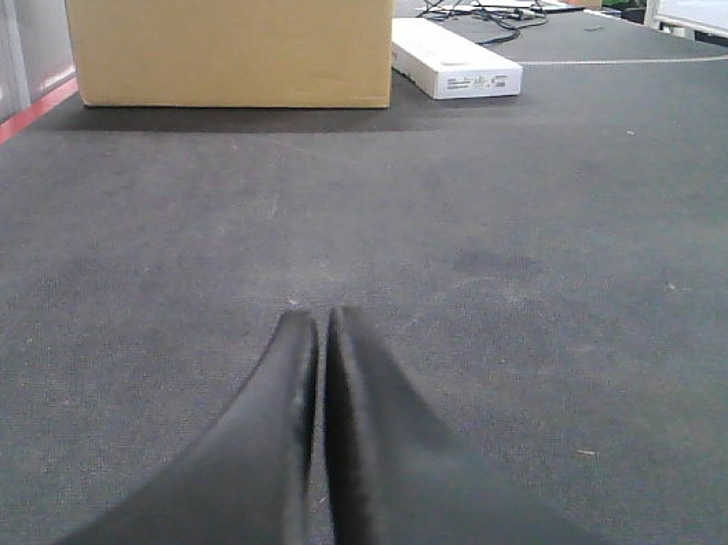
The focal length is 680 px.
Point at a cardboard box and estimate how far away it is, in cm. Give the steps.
Position in the image: (190, 18)
Endpoints: (68, 17), (390, 17)
Size in pixels = 390 - 68 = 322 px
Actual size ≈ 44.5 cm
Depth = focal length · actual size / size in pixels = 680 · 44.5 / 322 = 94.0 cm
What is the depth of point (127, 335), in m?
0.451
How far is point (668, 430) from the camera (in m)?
0.364
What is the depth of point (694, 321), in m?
0.462
